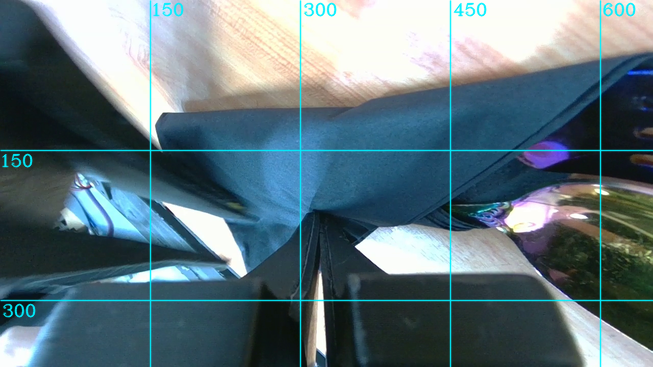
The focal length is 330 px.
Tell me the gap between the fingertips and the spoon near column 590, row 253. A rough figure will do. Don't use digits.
ten centimetres
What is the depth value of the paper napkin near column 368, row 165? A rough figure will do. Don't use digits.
ten centimetres
